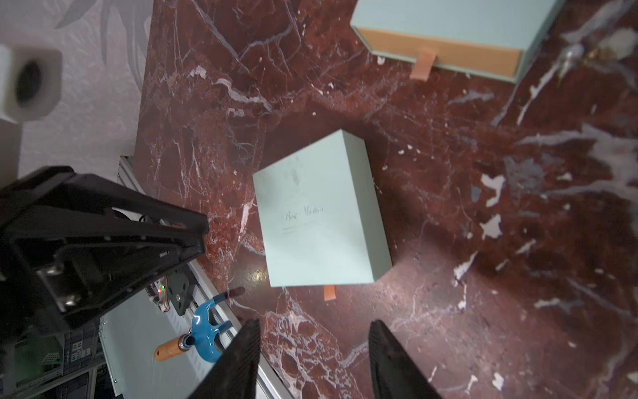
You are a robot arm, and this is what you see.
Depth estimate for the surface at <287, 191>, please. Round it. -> 17 cm
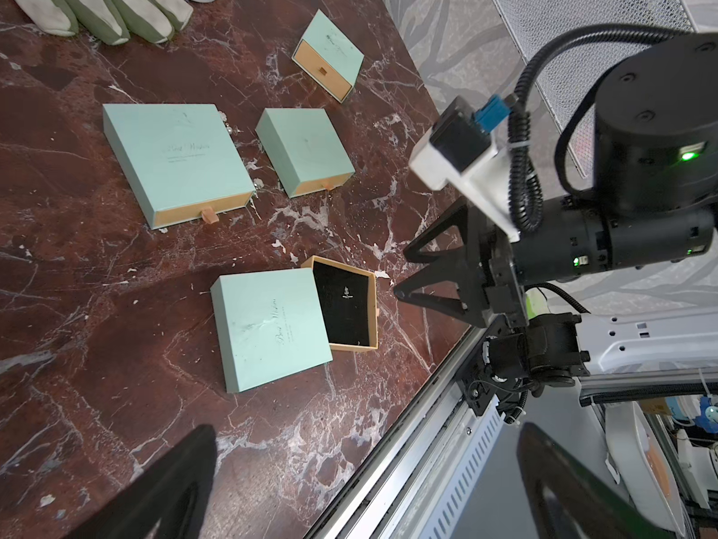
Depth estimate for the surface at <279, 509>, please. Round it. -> 27 cm
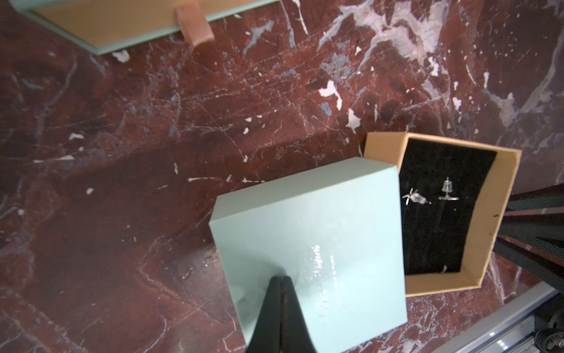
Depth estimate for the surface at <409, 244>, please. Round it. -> 13 cm
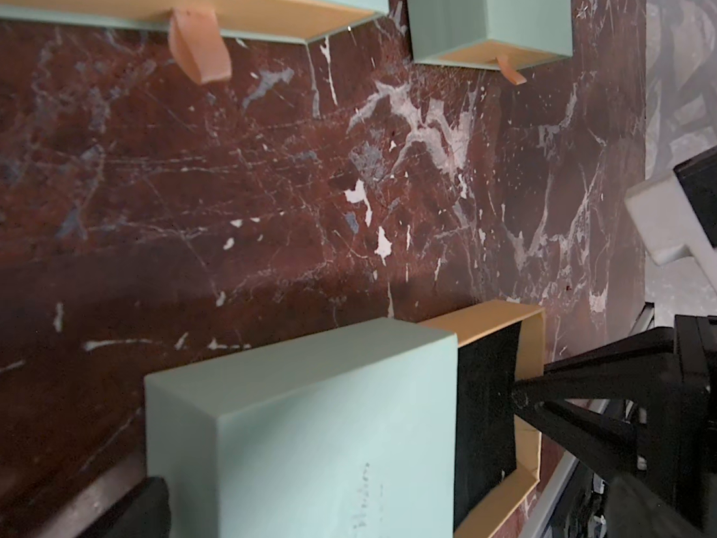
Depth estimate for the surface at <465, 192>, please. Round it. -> 22 cm
